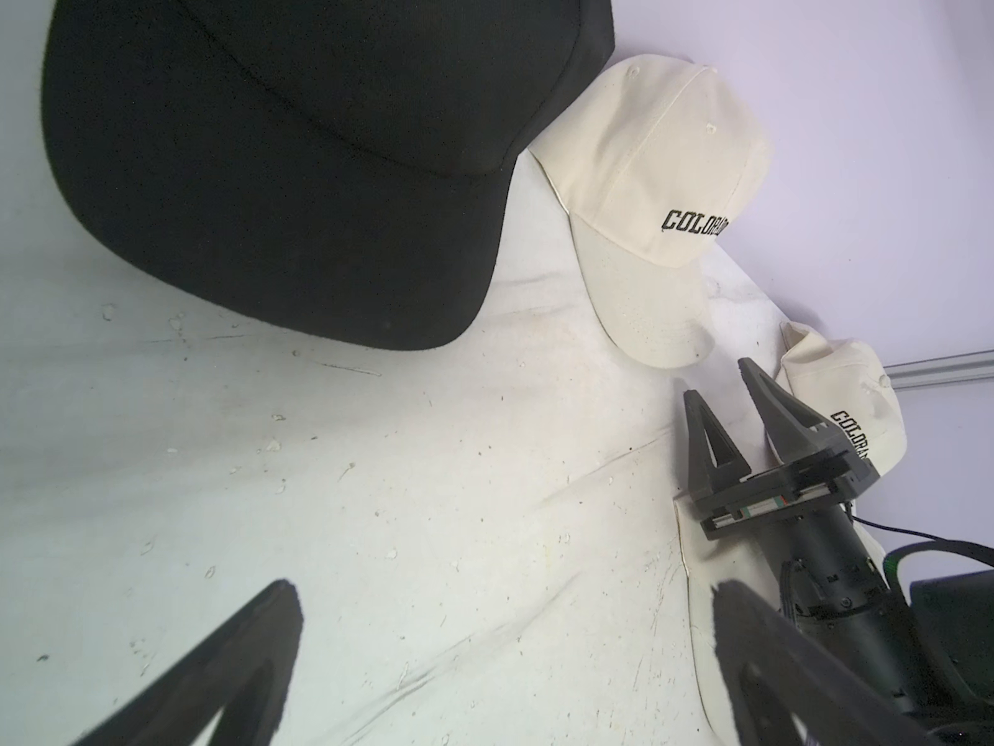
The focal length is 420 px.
How far must the jaws travel forward to reach the level of the black cap? In inches, please. Format: JSON
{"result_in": 4.5}
Sighting down the gripper, is the black cap within 2 inches of that line? Format: JSON
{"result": false}
